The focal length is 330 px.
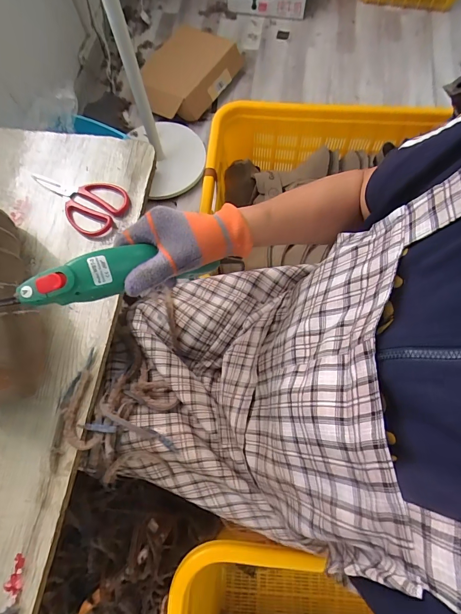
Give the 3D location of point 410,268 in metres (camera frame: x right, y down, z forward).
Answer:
(0.133, -0.028, 0.245)

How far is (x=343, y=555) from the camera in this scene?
0.820ft

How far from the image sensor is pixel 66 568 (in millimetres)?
680

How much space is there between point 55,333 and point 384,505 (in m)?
0.476

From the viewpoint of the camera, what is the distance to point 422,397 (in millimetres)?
197

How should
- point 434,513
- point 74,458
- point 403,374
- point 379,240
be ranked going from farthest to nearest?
point 74,458, point 379,240, point 403,374, point 434,513

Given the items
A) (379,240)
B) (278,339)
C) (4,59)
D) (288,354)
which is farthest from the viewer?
(4,59)

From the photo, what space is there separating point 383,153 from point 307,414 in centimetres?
85.6

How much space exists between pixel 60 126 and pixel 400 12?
1.564 meters

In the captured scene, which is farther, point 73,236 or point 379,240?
point 73,236

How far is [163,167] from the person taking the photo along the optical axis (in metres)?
1.183

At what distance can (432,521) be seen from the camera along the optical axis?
170 mm

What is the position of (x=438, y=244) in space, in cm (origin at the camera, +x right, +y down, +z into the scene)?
(14.3, -4.3, 23.0)

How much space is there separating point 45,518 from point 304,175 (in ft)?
2.739

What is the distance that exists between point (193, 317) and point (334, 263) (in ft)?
0.885

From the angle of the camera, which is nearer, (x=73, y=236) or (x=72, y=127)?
(x=73, y=236)

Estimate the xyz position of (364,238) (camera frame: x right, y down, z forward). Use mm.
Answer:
(124, -63, 309)

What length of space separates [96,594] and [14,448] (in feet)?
1.499

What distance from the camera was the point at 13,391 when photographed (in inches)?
16.30

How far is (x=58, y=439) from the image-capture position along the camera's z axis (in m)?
0.443

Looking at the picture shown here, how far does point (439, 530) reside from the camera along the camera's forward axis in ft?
0.546

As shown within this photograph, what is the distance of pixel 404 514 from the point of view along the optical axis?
18.4cm

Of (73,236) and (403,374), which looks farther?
(73,236)
